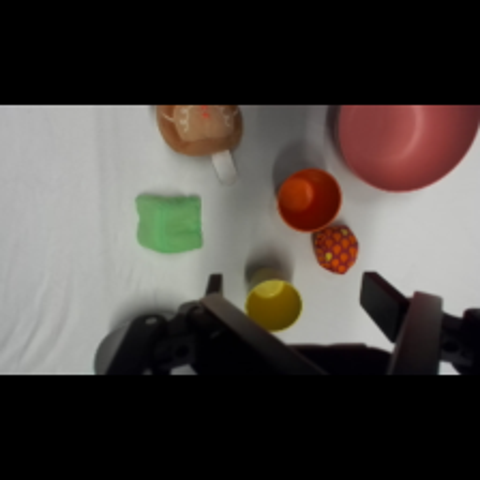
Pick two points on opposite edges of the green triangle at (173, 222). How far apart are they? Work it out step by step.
Real size ≈ 9.0 cm
Edge pixels: (138, 222), (200, 222)
Apparent size = 200 - 138 = 62 px
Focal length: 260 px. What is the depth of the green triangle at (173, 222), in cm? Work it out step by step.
Depth = focal length * real size / apparent size = 260 * 9.0 / 62 = 37.7 cm
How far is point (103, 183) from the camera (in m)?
0.386
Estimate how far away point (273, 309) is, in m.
0.408
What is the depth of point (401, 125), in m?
0.369
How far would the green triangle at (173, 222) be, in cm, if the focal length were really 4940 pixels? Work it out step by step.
Depth = focal length * real size / apparent size = 4940 * 9.0 / 62 = 717.1 cm
